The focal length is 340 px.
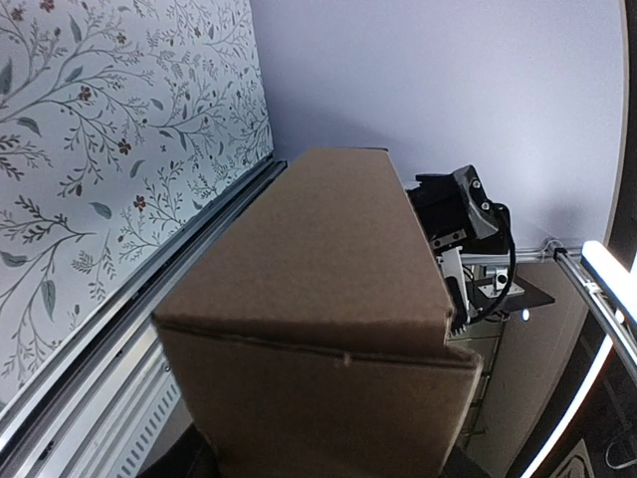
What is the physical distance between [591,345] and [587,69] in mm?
2787

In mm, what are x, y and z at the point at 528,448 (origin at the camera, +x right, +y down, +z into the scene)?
(2739, 2766, 3173)

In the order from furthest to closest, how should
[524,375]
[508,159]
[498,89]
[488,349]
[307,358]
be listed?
1. [488,349]
2. [524,375]
3. [508,159]
4. [498,89]
5. [307,358]

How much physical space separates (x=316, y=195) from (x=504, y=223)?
0.30m

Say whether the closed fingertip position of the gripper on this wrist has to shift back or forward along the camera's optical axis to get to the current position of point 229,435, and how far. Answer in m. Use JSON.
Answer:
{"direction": "back", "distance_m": 0.035}

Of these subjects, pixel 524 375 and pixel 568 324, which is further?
pixel 524 375

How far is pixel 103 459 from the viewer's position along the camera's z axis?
0.747 ft

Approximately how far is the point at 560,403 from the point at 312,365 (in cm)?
409.7

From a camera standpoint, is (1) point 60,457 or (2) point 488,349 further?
(2) point 488,349

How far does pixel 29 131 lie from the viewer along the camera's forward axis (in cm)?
19.2

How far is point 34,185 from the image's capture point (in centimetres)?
20.1

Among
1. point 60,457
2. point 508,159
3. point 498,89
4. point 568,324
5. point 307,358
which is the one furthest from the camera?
point 568,324

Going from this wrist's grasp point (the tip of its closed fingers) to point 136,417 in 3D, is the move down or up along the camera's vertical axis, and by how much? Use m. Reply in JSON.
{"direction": "down", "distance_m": 0.141}

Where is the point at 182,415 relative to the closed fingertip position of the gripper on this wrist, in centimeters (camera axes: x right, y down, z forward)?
(-16.9, 17.8, 27.4)

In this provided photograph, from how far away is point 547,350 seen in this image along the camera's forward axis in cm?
293.2

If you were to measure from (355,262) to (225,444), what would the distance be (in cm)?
4.6

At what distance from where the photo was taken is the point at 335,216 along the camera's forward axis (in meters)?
0.09

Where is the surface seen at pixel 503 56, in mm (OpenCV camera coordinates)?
(435, -411, 630)

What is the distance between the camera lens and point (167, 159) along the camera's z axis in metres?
0.38

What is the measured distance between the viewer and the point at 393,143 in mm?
768

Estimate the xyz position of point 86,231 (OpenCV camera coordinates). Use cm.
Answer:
(-20.6, -0.2, 25.8)

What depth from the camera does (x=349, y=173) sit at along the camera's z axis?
13.6cm

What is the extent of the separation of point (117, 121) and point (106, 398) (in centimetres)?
27.4

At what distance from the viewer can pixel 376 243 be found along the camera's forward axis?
0.07 m

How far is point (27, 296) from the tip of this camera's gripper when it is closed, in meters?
0.24

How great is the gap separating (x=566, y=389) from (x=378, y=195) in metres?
3.91

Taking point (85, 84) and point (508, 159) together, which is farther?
point (508, 159)
